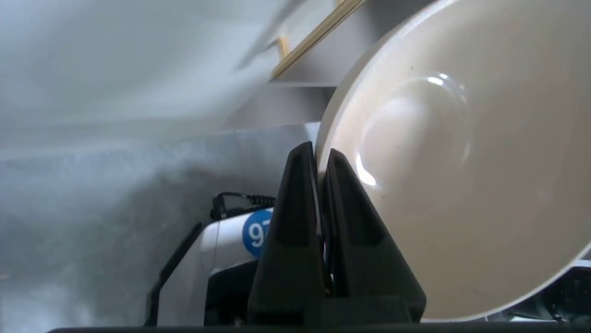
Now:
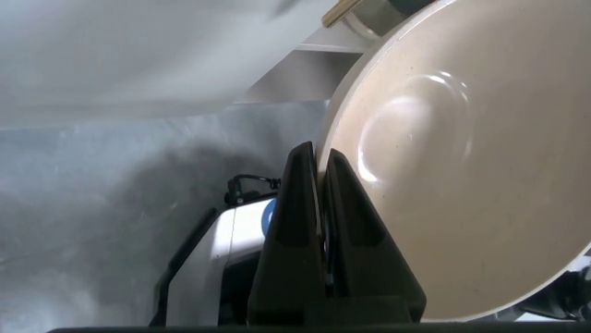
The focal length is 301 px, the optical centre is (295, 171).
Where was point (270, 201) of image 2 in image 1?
[250, 214]
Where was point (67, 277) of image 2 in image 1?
[65, 290]
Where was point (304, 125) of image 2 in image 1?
[286, 147]
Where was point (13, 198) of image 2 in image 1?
[17, 218]
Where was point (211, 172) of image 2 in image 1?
[200, 191]
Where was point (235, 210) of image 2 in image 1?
[218, 223]
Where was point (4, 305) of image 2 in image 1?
[4, 318]
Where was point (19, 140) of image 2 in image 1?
[25, 165]
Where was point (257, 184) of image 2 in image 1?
[239, 200]
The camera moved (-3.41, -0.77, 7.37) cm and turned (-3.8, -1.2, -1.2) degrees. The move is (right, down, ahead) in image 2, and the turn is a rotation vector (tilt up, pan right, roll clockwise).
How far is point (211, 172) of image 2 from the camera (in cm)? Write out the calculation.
Match in image 1: (200, 191)
Lens distortion: small
Without the rotation = (200, 191) rotated by (3.8, 1.2, 1.2) degrees = (207, 169)
Shift in x = 207 - 211 = -4 px, too small to triangulate
Depth by eye ≈ 75.3 cm
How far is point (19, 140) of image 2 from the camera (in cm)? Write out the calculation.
Match in image 1: (25, 165)
Lens distortion: small
Without the rotation = (25, 165) rotated by (3.8, 1.2, 1.2) degrees = (35, 140)
Shift in x = 35 - 19 = 16 px
Pixels from centre = 35 - 295 = -260 px
Depth = (focal length · move right - pixels from centre · move ahead) / shift = (301 · (-3.41) - (-260) · 7.37) / 16 = (-1026.41 - (-1916.2)) / 16 = 889.79 / 16 = 55.6 cm
